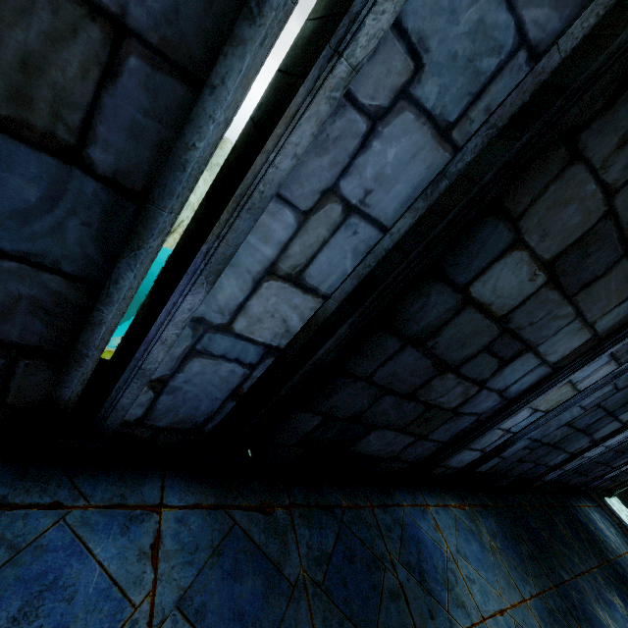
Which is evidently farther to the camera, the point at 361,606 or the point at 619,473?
the point at 619,473

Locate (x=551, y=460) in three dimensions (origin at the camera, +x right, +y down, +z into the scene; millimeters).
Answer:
(4177, 2575, 5512)

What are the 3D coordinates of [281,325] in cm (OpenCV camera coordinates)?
(-19, 6, 178)

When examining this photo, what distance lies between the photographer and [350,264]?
64.3 inches

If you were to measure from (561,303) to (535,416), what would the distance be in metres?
2.15

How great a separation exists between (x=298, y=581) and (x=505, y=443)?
3.42 meters

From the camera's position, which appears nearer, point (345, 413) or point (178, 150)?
point (178, 150)

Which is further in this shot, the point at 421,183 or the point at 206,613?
the point at 206,613

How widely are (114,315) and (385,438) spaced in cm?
260

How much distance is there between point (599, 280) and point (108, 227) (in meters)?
3.11

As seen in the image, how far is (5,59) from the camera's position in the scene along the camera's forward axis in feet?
2.85

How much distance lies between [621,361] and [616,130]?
3.04 meters

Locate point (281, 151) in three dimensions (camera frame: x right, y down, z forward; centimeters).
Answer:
(-12, -62, 119)

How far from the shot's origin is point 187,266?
1466 mm

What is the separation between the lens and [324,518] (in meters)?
2.77

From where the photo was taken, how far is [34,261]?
122 centimetres

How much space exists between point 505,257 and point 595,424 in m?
4.66

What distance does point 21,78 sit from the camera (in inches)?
35.5

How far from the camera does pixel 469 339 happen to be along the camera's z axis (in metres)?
2.38

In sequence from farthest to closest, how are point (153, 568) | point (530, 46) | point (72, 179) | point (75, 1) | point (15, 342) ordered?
1. point (153, 568)
2. point (15, 342)
3. point (530, 46)
4. point (72, 179)
5. point (75, 1)

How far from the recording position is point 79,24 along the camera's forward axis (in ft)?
2.84

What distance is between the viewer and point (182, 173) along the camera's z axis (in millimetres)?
1146

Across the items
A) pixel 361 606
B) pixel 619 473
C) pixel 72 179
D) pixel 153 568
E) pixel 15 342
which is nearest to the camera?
pixel 72 179
